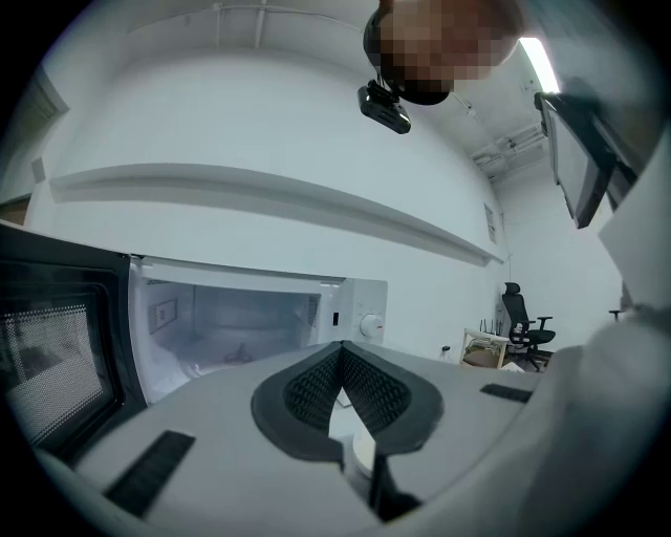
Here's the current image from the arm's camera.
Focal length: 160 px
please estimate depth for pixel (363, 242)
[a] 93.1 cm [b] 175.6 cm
a
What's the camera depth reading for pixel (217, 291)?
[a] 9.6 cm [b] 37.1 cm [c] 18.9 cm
b
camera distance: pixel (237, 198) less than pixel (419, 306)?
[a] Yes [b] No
a
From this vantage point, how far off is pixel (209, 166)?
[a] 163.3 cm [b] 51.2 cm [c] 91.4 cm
b
